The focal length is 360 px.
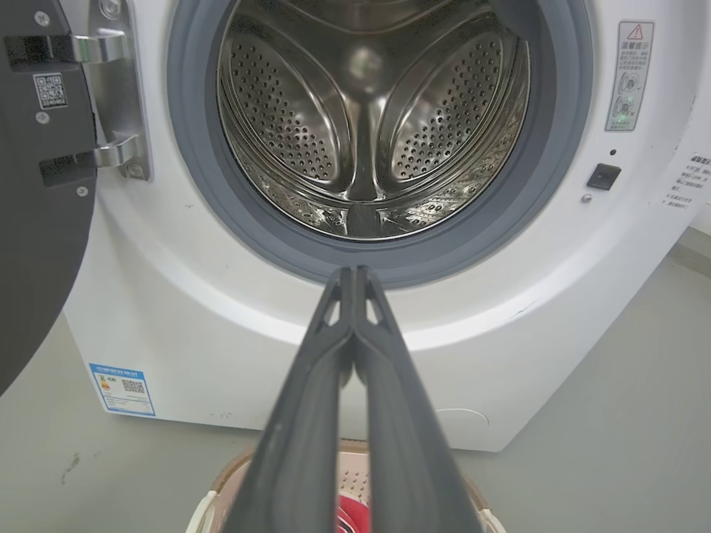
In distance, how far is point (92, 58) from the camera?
0.240 metres

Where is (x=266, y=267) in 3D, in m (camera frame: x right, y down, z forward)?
(-0.094, 0.001, 0.391)

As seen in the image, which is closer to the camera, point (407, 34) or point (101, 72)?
point (101, 72)

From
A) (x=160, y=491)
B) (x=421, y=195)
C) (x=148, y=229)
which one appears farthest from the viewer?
(x=421, y=195)

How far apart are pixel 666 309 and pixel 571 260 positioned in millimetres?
960

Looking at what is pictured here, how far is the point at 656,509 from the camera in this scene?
0.564 metres

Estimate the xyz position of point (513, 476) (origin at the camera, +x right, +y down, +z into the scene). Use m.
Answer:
(0.252, 0.335, 0.583)

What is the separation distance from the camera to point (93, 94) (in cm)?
28.0

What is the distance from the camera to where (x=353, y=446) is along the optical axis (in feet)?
1.430

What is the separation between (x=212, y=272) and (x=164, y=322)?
0.275 ft

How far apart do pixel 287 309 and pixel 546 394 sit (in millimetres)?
364

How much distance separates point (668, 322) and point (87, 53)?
1.312 m

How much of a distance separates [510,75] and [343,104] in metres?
0.294

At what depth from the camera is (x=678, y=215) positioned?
1.061 ft

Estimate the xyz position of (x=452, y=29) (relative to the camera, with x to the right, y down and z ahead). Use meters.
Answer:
(0.157, -0.385, 0.573)

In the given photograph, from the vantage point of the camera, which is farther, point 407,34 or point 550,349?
point 407,34

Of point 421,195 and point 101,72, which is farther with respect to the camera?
point 421,195

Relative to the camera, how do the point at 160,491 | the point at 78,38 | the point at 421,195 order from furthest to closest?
the point at 421,195, the point at 160,491, the point at 78,38

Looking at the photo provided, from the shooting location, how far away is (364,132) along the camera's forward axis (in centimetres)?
68.6

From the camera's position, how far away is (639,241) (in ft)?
1.114

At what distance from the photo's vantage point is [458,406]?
50.6 cm

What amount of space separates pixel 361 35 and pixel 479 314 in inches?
18.78

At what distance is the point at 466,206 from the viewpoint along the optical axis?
43.0cm
